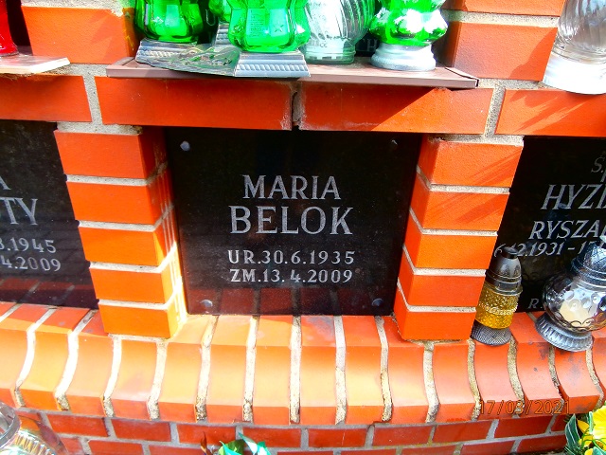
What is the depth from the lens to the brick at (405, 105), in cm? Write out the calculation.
Opposite edges: (295, 105), (488, 111)
True span across the view ~ 28.3 cm
Span in pixels = sqrt((488 - 295)**2 + (111 - 105)**2) = 193 px
Focal length ~ 440 px
Depth = focal length * true span / span in pixels = 440 * 28.3 / 193 = 64.5 cm
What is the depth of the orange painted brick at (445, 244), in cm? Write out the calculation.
Opposite edges: (404, 237), (491, 257)
True span across the view ~ 15.4 cm
Span in pixels = sqrt((491 - 404)**2 + (257 - 237)**2) = 89 px
Depth = focal length * true span / span in pixels = 440 * 15.4 / 89 = 76.1 cm
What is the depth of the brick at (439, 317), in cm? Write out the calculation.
Opposite edges: (393, 310), (471, 331)
True span across the view ~ 15.4 cm
Span in pixels = sqrt((471 - 393)**2 + (331 - 310)**2) = 81 px
Depth = focal length * true span / span in pixels = 440 * 15.4 / 81 = 83.7 cm
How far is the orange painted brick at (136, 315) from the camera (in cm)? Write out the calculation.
Opposite edges: (100, 315), (184, 312)
True span across the view ~ 15.5 cm
Span in pixels = sqrt((184 - 100)**2 + (315 - 312)**2) = 84 px
Depth = focal length * true span / span in pixels = 440 * 15.5 / 84 = 81.2 cm
